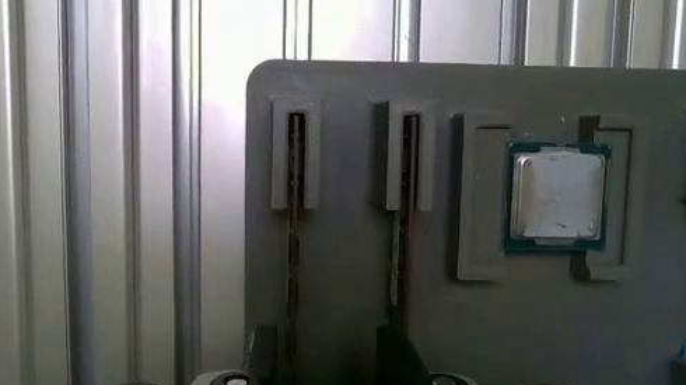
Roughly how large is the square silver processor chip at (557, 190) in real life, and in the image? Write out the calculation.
Physical span ≈ 3.2 cm
Opposite edges: (555, 243), (560, 149)
Apparent span = √((560 - 555)² + (243 - 149)²) = 94 px
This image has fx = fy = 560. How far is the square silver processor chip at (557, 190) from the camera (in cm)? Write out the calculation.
Depth = focal length × physical span / apparent span = 560 × 3.2 / 94 = 19.1 cm
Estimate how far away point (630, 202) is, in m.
0.189
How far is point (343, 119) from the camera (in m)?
0.189
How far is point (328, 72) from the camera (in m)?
0.190
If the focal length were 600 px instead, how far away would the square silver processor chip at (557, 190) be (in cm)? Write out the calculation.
Depth = focal length × physical span / apparent span = 600 × 3.2 / 94 = 20.4 cm
